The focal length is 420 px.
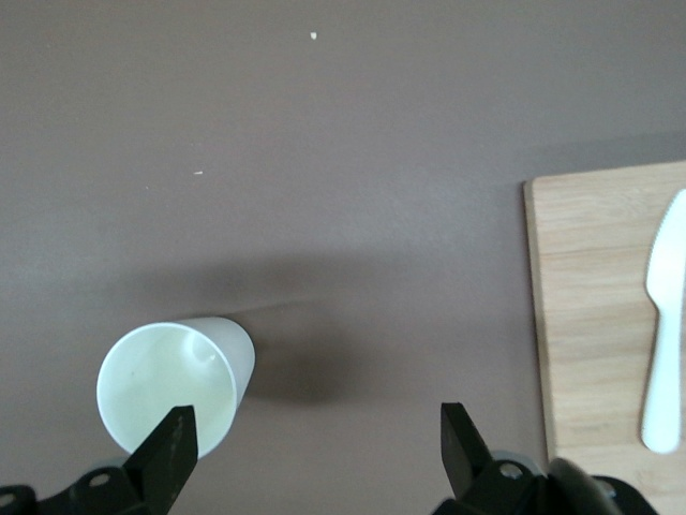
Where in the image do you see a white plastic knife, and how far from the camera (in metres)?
(665, 323), 0.272 metres

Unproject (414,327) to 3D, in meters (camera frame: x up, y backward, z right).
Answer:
(-0.048, -0.292, 0.048)

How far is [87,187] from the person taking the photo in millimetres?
297

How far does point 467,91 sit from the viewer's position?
0.287 meters

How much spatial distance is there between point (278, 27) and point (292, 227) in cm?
14.2

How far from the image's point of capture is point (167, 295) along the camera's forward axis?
297 millimetres

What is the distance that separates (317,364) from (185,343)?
92 millimetres

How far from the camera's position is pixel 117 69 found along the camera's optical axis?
29.5 cm

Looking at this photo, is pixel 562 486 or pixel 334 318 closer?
pixel 562 486

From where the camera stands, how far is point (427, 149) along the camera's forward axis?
11.36 inches

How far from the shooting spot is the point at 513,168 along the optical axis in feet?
0.941

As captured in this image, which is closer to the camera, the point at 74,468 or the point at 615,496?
the point at 615,496

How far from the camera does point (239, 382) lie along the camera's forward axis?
23.3 cm

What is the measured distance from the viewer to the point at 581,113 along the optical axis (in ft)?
0.933

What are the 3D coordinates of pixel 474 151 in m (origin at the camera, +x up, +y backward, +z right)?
(0.075, -0.287, 0.089)

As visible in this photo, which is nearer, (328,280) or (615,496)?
(615,496)

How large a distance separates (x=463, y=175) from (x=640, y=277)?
0.135 m

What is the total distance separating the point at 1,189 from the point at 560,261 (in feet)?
1.306
